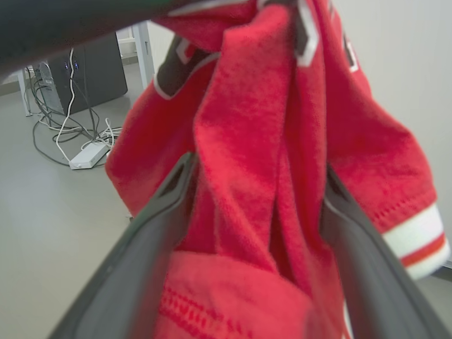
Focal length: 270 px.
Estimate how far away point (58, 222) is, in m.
0.832
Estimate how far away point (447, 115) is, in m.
0.483
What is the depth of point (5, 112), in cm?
173.3
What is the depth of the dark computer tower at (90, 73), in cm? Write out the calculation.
Physical size ≈ 55.0 cm
Edges: (41, 91), (121, 63)
Size in pixels = √((121 − 41)² + (91 − 63)²) = 85 px
Depth = focal length × physical size ÷ size in pixels = 270 × 55.0 ÷ 85 = 174.7 cm
